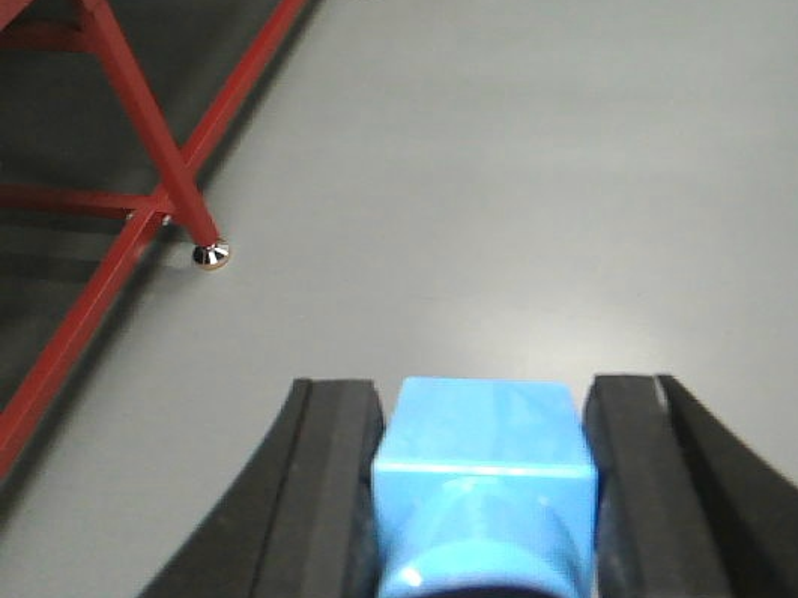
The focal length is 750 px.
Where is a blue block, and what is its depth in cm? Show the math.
Pixel: (486, 477)
Endpoints: (373, 496), (595, 496)
Apparent size = 595 - 373 = 222 px
Physical size ≈ 3.1 cm
Depth = focal length · physical size / apparent size = 750 · 3.1 / 222 = 10.5 cm
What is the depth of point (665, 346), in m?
1.450
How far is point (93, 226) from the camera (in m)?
1.770
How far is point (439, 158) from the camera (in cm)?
185.8
